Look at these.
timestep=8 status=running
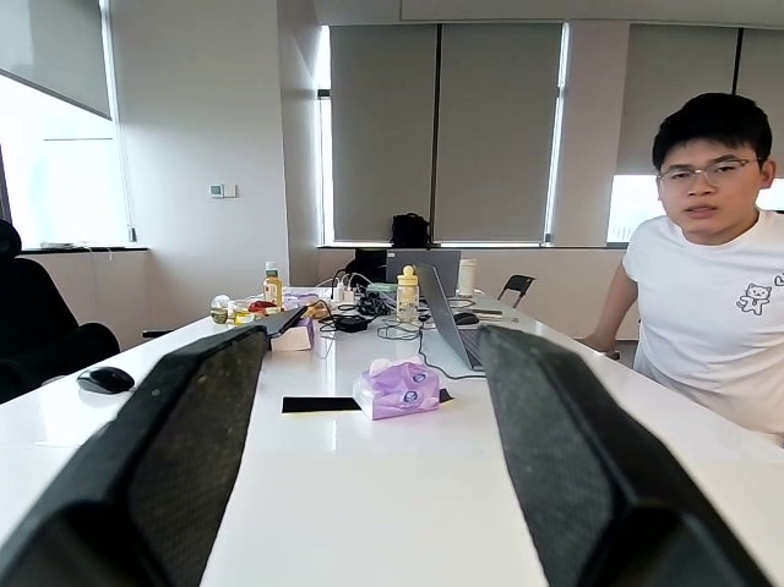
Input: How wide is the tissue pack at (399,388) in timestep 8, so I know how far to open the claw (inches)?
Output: Approx. 3.3 in
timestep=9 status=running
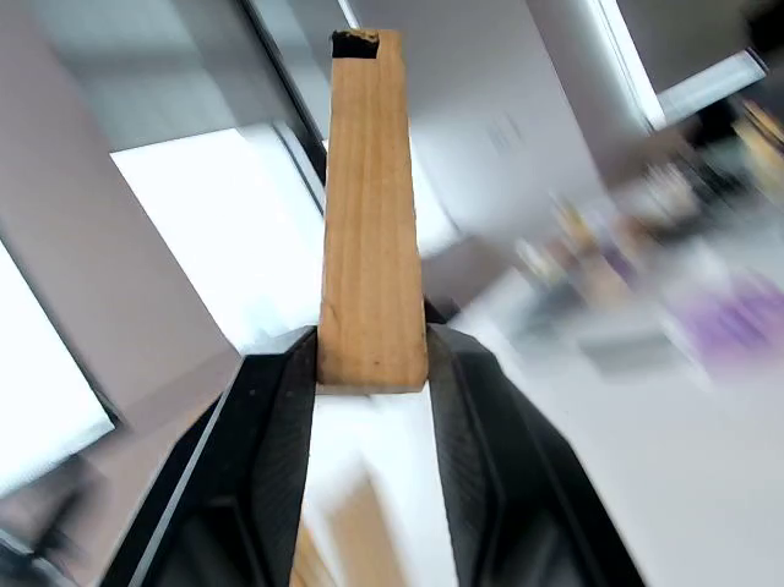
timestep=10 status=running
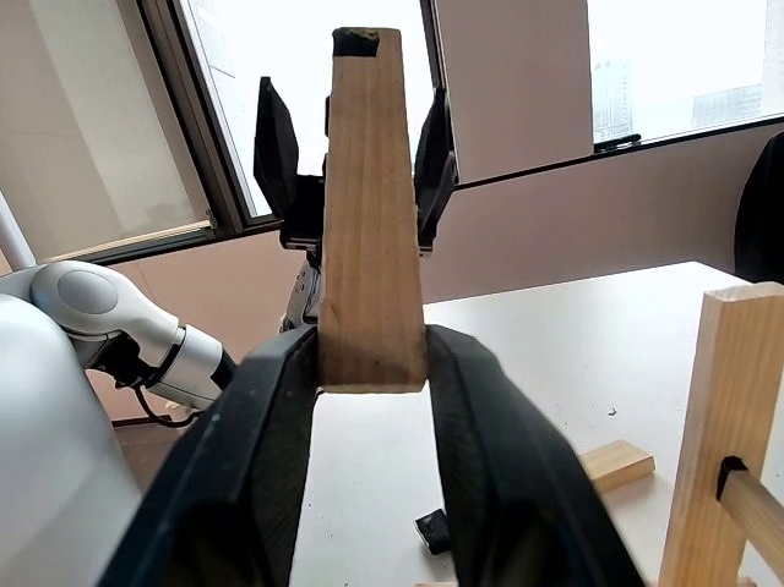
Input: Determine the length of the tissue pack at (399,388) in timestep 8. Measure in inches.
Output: Approx. 5.7 in
